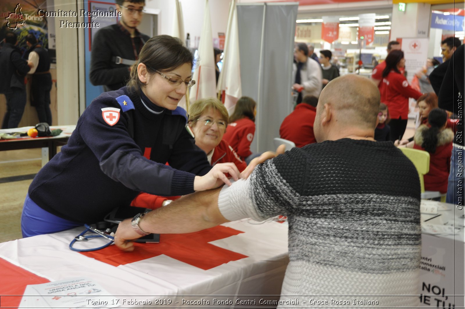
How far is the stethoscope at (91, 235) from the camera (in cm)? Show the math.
Endpoints: (71, 241), (114, 240)
Real size ≈ 16.0 cm
Size in the image = √((114 − 71)² + (241 − 240)²) = 43 px
Focal length ≈ 420 px
Distance from the camera = focal length × real size / size in the image = 420 × 16.0 / 43 = 156.3 cm
